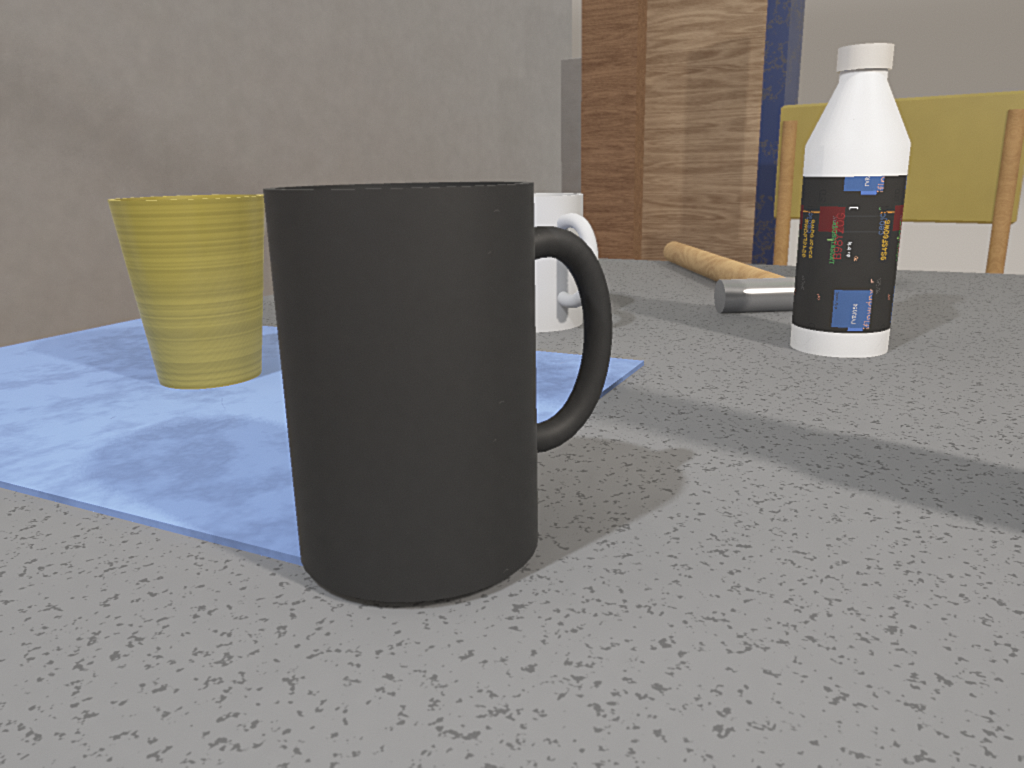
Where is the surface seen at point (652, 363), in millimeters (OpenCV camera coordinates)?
(85, -12, 473)

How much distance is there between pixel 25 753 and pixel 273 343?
15.41 inches

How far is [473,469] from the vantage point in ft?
0.68

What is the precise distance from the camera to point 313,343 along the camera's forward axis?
0.20 m

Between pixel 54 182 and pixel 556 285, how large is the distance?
9.612ft

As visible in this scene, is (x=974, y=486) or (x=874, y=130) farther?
(x=874, y=130)

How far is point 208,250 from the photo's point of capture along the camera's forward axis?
0.40 metres

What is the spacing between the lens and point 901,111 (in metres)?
1.42

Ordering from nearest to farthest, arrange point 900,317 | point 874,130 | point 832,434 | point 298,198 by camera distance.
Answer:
point 298,198, point 832,434, point 874,130, point 900,317

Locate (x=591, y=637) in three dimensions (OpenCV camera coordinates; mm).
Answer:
(20, 65, 200)

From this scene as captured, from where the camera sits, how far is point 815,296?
1.571ft

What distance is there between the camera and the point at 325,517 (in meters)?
0.21

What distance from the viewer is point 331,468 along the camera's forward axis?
0.681ft

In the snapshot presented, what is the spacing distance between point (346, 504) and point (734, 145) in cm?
254.7

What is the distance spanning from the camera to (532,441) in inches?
9.00

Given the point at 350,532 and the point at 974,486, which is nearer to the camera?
the point at 350,532

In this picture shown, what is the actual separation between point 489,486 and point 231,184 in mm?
3541
